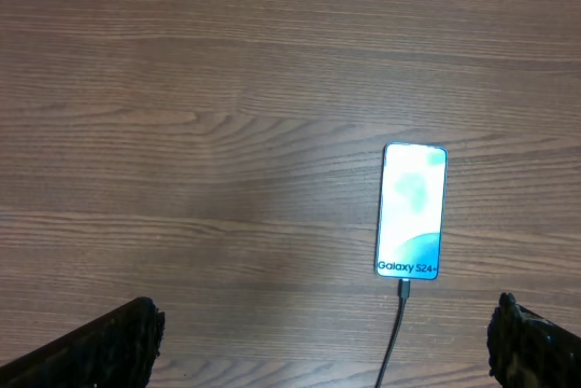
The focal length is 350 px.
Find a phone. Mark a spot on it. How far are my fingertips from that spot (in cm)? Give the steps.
Where the fingertips would meet: at (326, 318), depth ≈ 9.5 cm
Phone: at (413, 168), depth ≈ 41.3 cm
Ahead = object depth - fingertip depth = 41.3 - 9.5 = 31.8 cm
Right of the fingertips ≈ 9.9 cm
Down from the fingertips ≈ -6.4 cm
Distance = √(ahead² + right² + down²) = √(31.8² + 9.9² + (-6.4)²) = 33.9 cm
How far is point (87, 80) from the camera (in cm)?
39.7
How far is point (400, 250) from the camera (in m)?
0.41
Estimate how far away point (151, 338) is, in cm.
9.2
